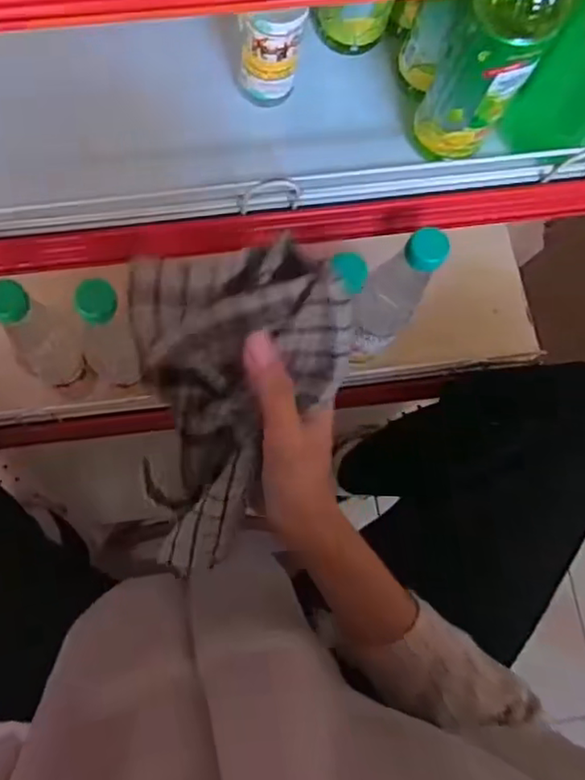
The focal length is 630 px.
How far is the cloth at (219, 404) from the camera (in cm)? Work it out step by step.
Edge pixels: (213, 256), (213, 564)
Physical size ≈ 15.9 cm
Apparent size = 564 − 256 = 308 px
Distance from the camera = focal length × physical size / apparent size = 630 × 15.9 / 308 = 32.5 cm
